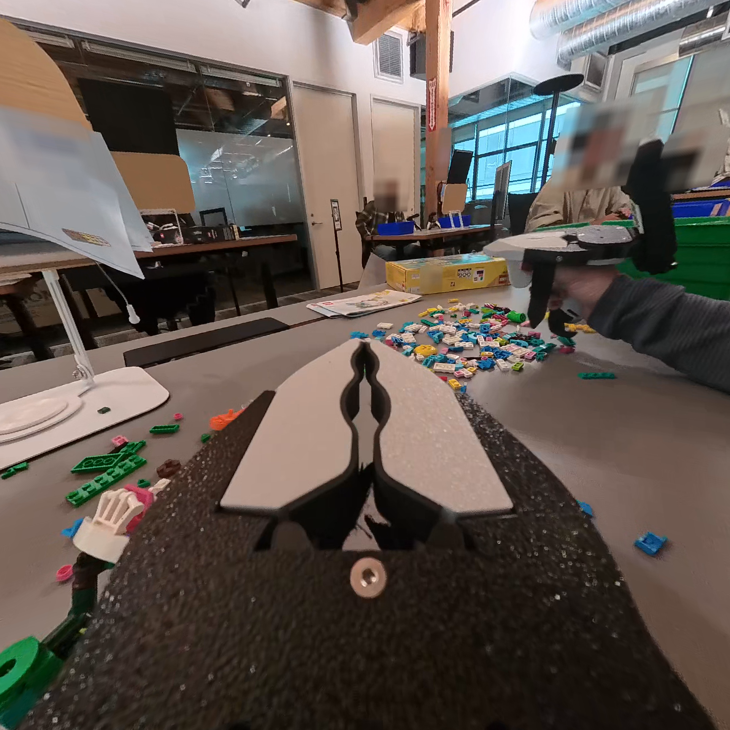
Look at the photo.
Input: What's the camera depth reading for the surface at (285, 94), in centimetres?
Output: It's roughly 355.8 cm from the lens.
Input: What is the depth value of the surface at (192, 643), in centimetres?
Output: Depth: 4.3 cm.
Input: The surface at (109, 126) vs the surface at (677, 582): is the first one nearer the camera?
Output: No
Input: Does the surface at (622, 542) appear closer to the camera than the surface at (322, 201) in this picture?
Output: Yes
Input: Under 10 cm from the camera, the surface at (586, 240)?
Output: No
